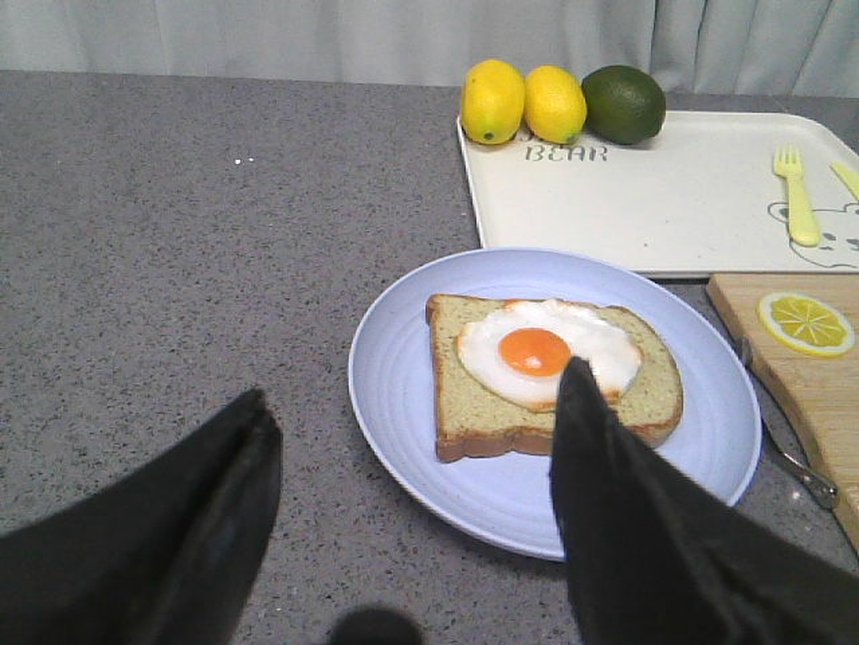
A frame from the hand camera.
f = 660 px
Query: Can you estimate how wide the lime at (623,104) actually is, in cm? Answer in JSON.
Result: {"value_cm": 6.9}
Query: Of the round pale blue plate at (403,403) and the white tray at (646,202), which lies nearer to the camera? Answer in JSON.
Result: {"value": "round pale blue plate"}
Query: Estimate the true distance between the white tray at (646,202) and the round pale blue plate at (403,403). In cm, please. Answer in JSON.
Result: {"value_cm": 31.4}
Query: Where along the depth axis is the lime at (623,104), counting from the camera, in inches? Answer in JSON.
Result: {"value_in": 24.0}
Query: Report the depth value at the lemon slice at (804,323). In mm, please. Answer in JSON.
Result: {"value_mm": 430}
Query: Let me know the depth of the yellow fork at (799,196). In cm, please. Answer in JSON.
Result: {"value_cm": 56.9}
